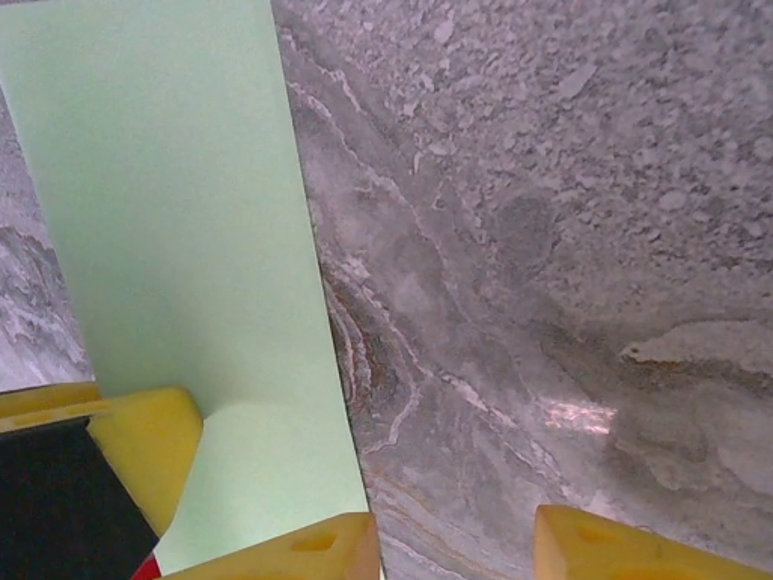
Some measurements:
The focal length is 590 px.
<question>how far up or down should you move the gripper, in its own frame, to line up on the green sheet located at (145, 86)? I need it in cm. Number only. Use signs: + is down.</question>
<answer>-6.2</answer>
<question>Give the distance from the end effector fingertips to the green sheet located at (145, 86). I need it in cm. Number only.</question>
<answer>12.6</answer>
